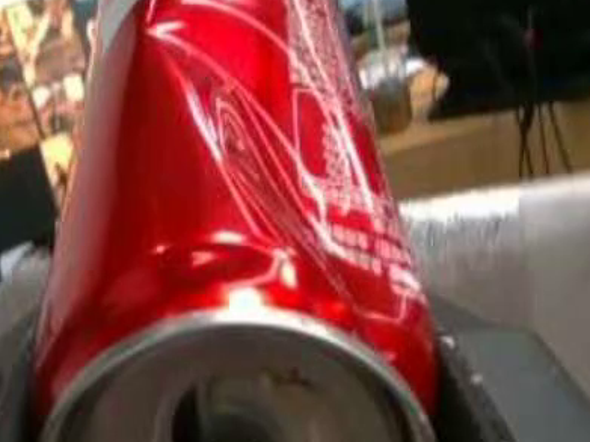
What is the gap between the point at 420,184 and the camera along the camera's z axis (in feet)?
4.964

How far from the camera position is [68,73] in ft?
4.252

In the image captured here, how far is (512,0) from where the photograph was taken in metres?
1.473

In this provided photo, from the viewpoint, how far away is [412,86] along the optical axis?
1.807 metres

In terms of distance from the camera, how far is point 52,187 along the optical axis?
129.2cm

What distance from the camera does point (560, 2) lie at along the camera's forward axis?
145.2cm

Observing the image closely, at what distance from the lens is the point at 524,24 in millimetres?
1477

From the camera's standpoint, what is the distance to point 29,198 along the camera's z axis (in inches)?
50.06
